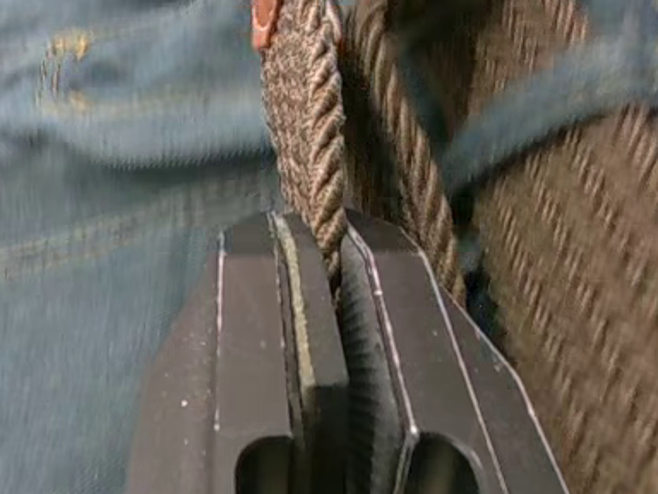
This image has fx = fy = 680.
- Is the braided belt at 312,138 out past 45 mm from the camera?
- yes
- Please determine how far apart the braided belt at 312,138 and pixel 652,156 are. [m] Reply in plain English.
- The direct distance between the braided belt at 312,138 and pixel 652,156 works out to 0.046 m.
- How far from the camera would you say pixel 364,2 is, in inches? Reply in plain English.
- Looking through the camera, pixel 364,2 is about 4.2 in away.
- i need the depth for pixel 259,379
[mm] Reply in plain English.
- The estimated depth of pixel 259,379 from the camera is 62 mm.
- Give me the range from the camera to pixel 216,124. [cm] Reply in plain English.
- Seen from the camera, pixel 216,124 lies at a depth of 16.6 cm.
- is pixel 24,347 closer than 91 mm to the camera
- no
